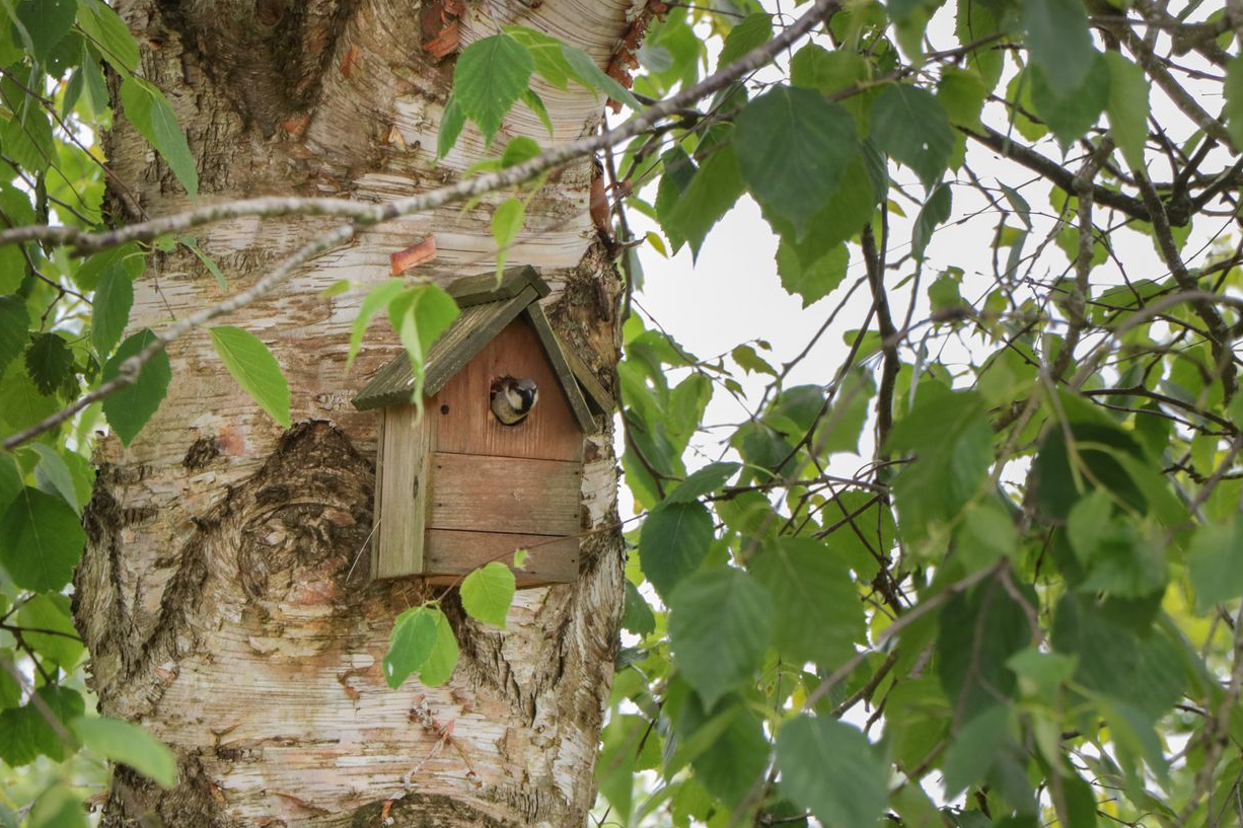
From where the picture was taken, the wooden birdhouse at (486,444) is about 1.4 metres away.
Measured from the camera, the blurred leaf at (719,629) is 1.0 metres away.
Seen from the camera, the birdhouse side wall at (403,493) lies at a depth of 1.3 metres.
